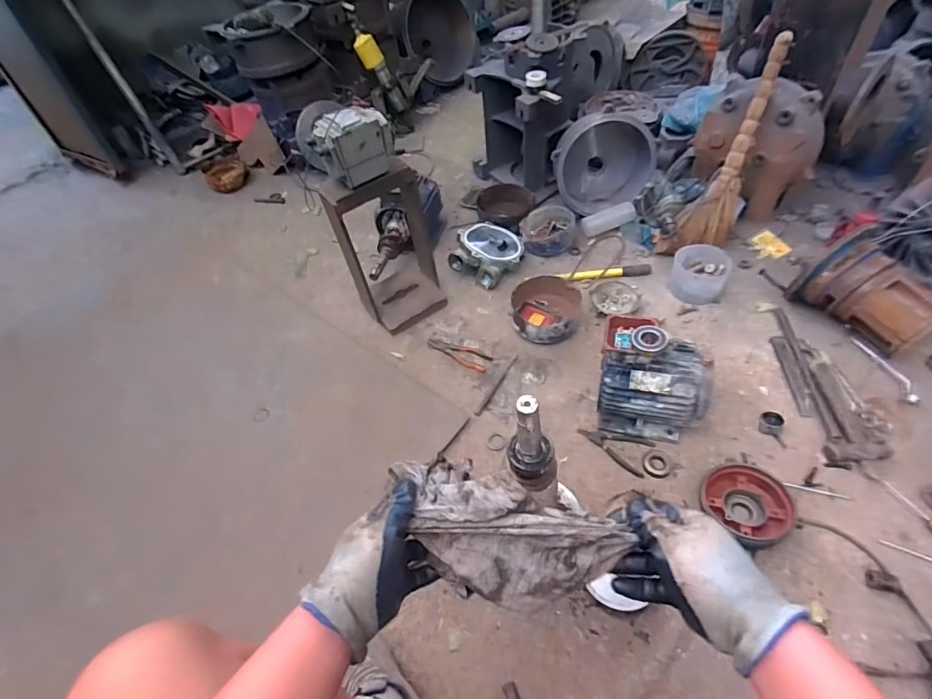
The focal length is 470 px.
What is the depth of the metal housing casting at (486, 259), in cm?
146.2
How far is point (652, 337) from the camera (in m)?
0.936
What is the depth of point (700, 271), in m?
1.258
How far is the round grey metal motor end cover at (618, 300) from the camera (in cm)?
133.2
